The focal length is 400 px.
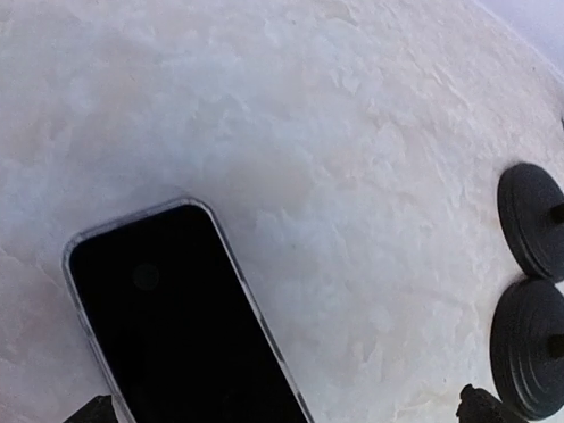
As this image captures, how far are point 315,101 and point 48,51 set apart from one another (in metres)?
0.170

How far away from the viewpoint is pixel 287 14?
0.277m

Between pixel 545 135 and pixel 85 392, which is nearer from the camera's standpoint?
pixel 85 392

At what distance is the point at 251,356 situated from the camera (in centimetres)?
18.0

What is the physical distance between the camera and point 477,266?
262mm

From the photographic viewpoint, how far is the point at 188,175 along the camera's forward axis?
204 mm

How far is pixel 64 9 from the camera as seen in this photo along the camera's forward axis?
208 millimetres

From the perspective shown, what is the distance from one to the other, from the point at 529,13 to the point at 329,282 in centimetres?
51.0

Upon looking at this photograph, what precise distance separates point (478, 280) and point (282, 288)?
14.9 cm

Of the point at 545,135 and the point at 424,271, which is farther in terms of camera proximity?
the point at 545,135

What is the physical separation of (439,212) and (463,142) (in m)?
0.080

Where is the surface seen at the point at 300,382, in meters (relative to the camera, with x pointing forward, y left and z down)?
(0.187, -0.009, 0.085)

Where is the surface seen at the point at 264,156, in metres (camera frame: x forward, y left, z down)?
(0.225, 0.010, -0.031)

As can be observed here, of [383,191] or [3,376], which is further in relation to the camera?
[383,191]

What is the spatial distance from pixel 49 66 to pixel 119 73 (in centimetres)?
4.3

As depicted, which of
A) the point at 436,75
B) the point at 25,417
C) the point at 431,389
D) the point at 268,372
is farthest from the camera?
the point at 436,75

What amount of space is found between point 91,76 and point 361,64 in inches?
7.52

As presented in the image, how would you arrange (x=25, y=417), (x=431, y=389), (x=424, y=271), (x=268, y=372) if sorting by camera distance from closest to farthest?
(x=25, y=417), (x=268, y=372), (x=431, y=389), (x=424, y=271)

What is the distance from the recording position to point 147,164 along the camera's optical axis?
197 millimetres

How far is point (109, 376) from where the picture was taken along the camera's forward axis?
15.3 centimetres

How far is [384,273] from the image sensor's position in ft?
0.751

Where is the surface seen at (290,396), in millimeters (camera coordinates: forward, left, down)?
(179, -4, 88)

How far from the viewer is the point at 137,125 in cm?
20.2
